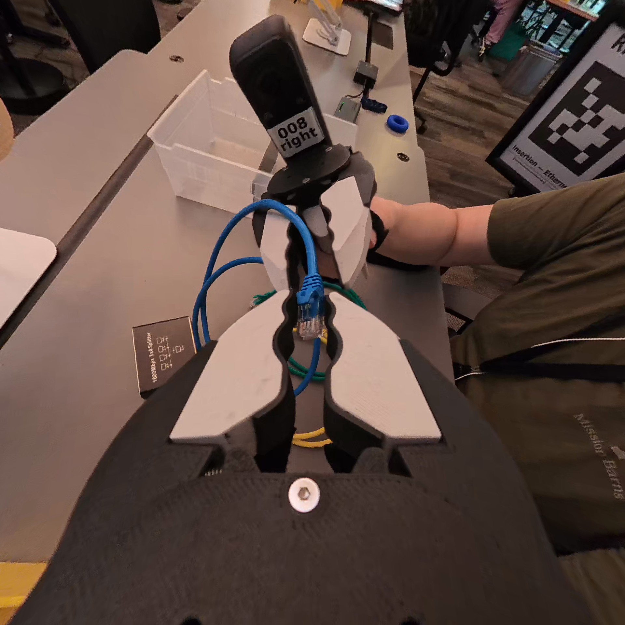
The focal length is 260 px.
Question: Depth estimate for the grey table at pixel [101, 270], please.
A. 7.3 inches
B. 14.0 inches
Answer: B.

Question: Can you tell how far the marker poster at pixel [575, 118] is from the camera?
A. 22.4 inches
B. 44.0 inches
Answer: A.

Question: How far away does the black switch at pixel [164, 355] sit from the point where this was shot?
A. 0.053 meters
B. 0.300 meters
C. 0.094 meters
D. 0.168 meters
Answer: B.

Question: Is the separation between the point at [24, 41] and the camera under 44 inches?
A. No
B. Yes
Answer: A.

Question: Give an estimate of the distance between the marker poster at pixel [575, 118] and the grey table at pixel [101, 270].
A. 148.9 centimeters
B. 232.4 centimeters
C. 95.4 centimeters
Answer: C.

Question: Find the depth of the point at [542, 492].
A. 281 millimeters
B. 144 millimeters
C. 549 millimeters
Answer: A.

